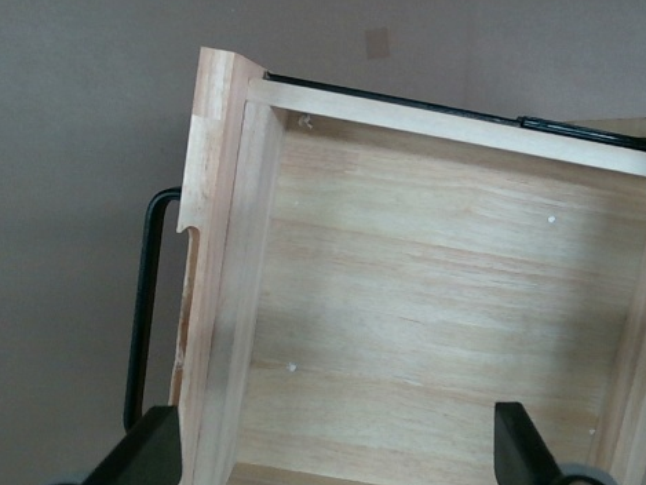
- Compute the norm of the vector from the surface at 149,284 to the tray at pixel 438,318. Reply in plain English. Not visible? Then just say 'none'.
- The tray at pixel 438,318 lies at a distance from the surface at 149,284 of about 194 millimeters.
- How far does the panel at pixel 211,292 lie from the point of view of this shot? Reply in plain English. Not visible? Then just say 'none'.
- The distance between the camera and the panel at pixel 211,292 comes out to 296 millimeters.
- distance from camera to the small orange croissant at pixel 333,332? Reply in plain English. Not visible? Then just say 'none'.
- none
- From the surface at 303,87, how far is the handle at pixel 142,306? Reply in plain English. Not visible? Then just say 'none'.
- The distance from the surface at 303,87 to the handle at pixel 142,306 is 165 millimeters.
